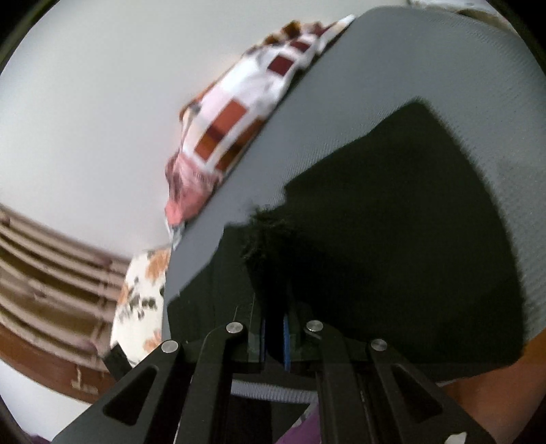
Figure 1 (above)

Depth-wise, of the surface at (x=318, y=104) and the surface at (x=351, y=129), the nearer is the surface at (x=351, y=129).
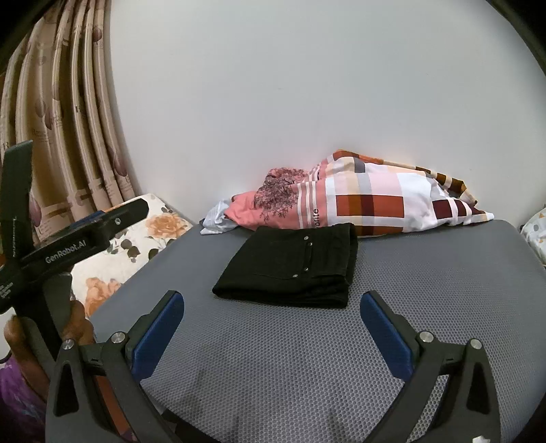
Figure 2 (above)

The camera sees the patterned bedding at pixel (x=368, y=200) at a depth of 18.0 inches.
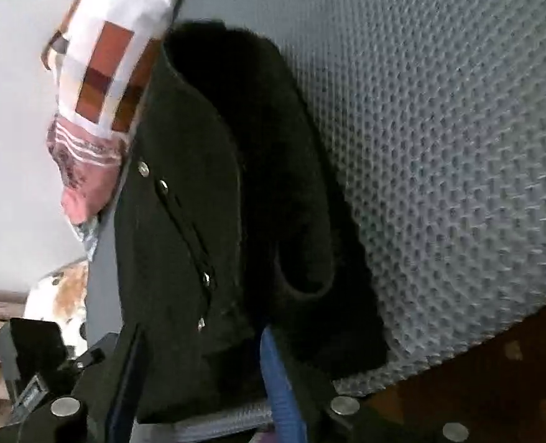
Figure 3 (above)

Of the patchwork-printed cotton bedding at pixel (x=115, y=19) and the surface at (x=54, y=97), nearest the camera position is the patchwork-printed cotton bedding at pixel (x=115, y=19).
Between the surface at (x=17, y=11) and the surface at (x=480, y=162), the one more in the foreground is the surface at (x=480, y=162).
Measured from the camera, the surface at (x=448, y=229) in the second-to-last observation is 16.3 inches away.
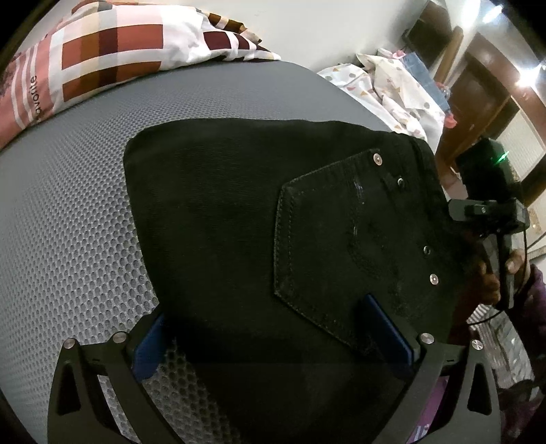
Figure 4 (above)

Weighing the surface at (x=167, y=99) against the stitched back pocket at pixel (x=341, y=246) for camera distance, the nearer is the stitched back pocket at pixel (x=341, y=246).
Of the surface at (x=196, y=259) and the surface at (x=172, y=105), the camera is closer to the surface at (x=196, y=259).
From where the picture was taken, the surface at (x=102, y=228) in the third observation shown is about 31.4 inches away.
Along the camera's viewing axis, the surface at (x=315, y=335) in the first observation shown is 2.9 inches out.
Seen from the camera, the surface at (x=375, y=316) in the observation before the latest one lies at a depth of 5.6 inches.
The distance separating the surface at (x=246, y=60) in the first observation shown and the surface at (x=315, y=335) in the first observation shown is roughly 19.5 inches.
